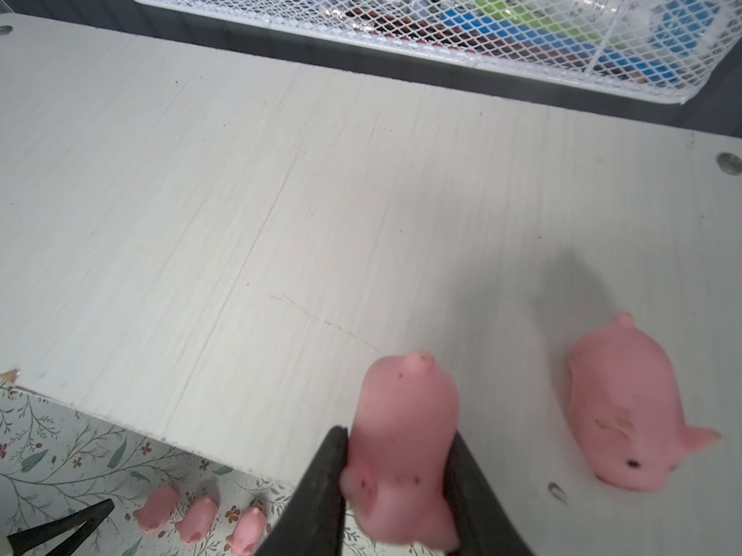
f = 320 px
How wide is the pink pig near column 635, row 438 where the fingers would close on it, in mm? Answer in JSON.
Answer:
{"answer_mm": 35}
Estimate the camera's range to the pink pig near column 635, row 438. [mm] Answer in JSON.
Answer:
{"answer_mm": 93}
